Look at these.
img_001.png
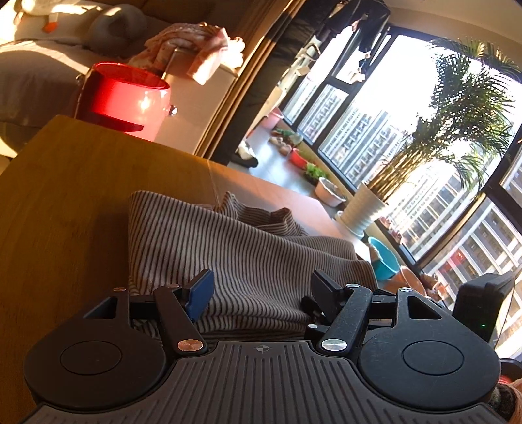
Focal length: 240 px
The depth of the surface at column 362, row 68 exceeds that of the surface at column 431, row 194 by 0.7 meters.
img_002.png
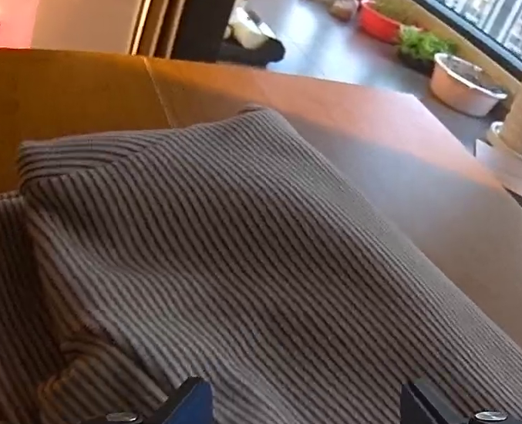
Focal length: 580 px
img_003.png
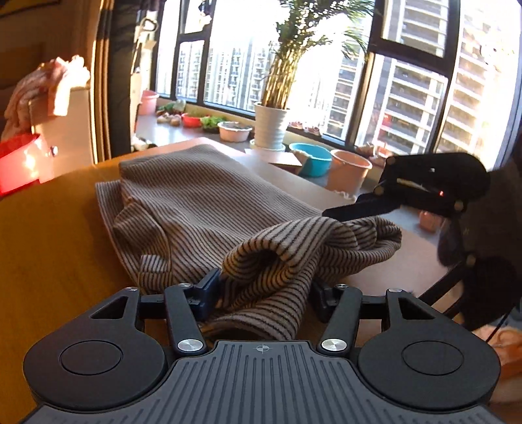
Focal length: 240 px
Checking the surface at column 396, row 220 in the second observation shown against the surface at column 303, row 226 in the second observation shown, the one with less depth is the surface at column 303, row 226 in the second observation shown.
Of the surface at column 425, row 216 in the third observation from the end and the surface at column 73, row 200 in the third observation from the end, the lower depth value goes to the surface at column 73, row 200 in the third observation from the end.
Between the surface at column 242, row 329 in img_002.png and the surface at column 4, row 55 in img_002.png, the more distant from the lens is the surface at column 4, row 55 in img_002.png.
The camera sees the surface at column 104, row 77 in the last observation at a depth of 0.8 meters.
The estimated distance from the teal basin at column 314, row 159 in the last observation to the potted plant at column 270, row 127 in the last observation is 0.5 meters.
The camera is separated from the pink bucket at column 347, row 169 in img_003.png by 1.5 meters.
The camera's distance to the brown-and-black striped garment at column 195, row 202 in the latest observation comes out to 0.2 meters.
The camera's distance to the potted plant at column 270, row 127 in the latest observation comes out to 1.9 meters.
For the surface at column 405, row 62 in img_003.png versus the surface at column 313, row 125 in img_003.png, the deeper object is the surface at column 313, row 125 in img_003.png.
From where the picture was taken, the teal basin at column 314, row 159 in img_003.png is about 1.7 meters away.
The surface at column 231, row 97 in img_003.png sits 2.7 meters from the camera.
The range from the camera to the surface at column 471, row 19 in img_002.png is 2.7 meters.
